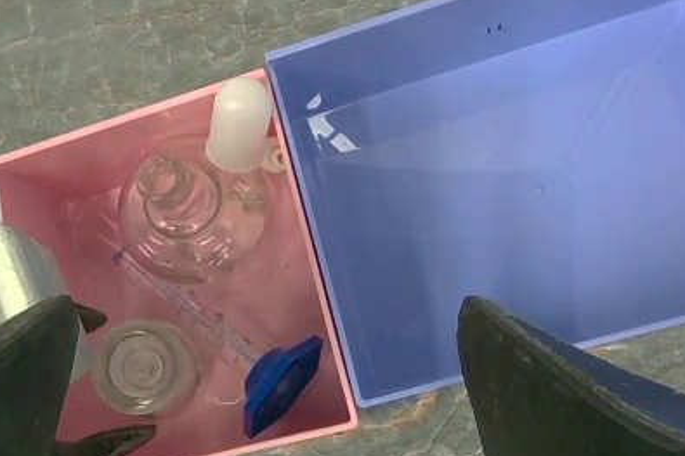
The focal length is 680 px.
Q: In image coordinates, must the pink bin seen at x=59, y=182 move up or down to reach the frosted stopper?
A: up
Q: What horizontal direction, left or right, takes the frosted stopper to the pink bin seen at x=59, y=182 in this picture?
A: left
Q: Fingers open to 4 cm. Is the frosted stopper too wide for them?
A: No.
